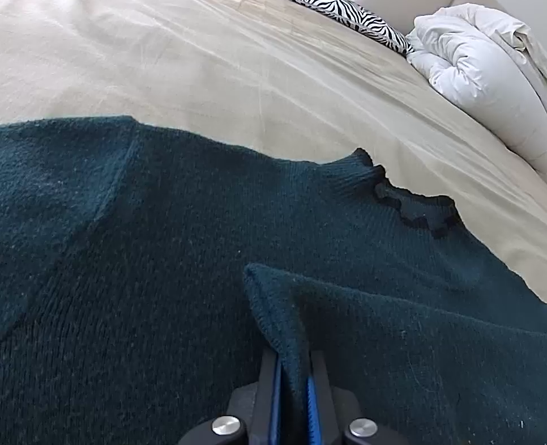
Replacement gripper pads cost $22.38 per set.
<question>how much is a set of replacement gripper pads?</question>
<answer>A set costs $22.38.</answer>
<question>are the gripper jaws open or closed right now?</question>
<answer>They're closed on a fold of fabric.</answer>
<question>depth of the duvet at x=477, y=59</question>
<answer>90.0cm</answer>
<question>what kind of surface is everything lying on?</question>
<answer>It's a bed with a beige sheet.</answer>
<question>Please tell me the depth of the bed sheet at x=148, y=48 as seen from the camera.</question>
<answer>28.8cm</answer>
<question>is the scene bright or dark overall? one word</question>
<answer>Bright</answer>
